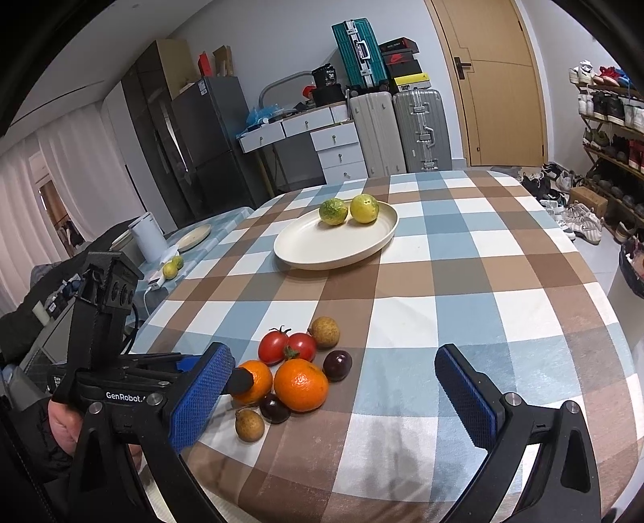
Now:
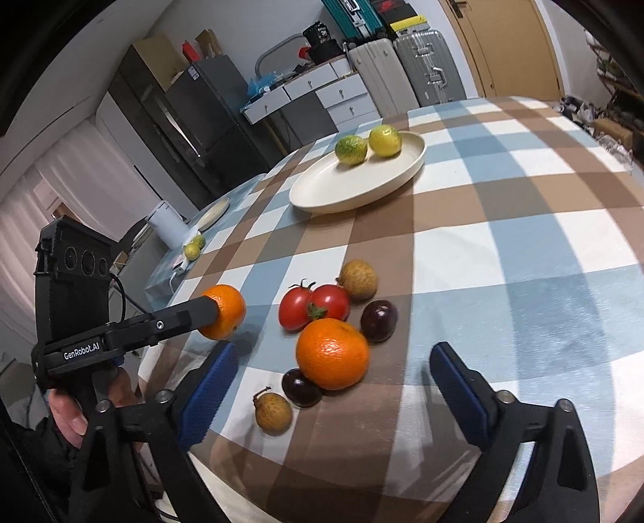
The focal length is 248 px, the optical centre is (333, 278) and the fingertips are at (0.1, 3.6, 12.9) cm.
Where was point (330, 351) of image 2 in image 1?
[301, 382]
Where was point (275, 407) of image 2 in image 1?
[253, 420]
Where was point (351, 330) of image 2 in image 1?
[316, 370]
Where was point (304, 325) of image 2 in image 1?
[279, 361]
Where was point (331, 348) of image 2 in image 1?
[302, 380]
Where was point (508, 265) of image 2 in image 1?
[443, 333]
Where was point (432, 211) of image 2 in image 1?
[392, 281]
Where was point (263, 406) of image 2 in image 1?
[243, 419]
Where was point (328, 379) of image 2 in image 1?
[297, 403]
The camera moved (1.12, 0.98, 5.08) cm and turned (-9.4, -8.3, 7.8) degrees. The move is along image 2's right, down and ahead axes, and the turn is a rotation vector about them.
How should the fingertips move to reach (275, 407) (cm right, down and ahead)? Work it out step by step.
Same point in image 1: (253, 420)
Lens distortion: too large to triangulate
Estimated depth ≈ 12.8 cm
Right of the camera ≈ -3.4 cm
Down from the camera ≈ 7.6 cm
Offset = (right, down, depth) − fingertips = (-3.4, 7.6, 12.8) − (0.1, 3.6, 12.9) = (-3.5, 4.0, -0.1) cm
Is that point where the fingertips would close? no
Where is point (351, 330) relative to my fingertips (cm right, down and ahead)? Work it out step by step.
Same point in image 1: (316, 370)
Lens distortion: small
Corrected for the turn = (316, 370) rotated by (9.4, 8.3, -7.8) degrees = (361, 325)
Disparity in x = 361 − 351 = 10 px
Pixels from centre = 361 − 333 = 28 px
Depth = (focal length × move right − pixels from centre × move ahead) ÷ disparity = (248 × 1.12 − 28 × 5.08) ÷ 10 = (277.76 − 142.24) ÷ 10 = 135.52 ÷ 10 = 13.6 cm
Right of the camera = (x − centre x) × depth ÷ focal length = (351 − 333) × 13.6 ÷ 248 = 1.0 cm
Down from the camera = (y − centre y) × depth ÷ focal length = (330 − 278) × 13.6 ÷ 248 = 2.9 cm
Offset = (right, down, depth) − fingertips = (1.0, 2.9, 13.6) − (0.1, 3.6, 12.9) = (0.9, -0.7, 0.7) cm
Is that point where the fingertips would close? maybe
